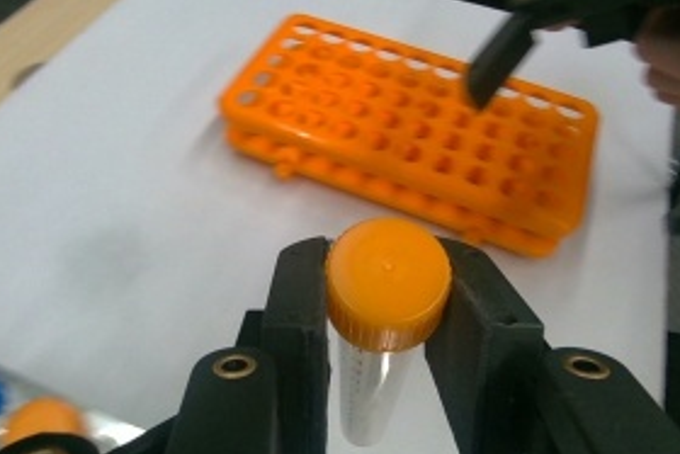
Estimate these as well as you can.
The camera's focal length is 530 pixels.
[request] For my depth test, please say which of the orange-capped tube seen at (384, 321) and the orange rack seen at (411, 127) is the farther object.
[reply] The orange rack lies farther out.
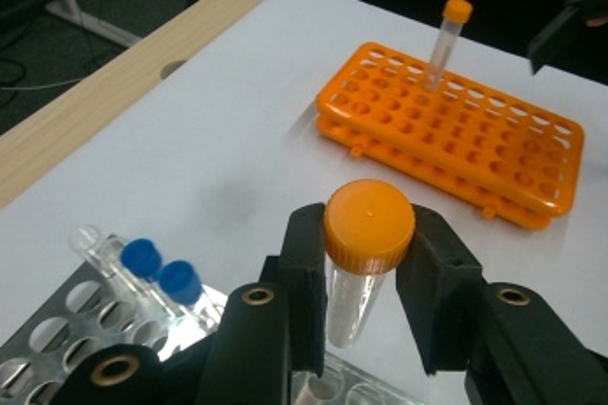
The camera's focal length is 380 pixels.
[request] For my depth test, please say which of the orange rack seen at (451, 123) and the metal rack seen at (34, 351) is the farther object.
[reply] The orange rack lies farther out.
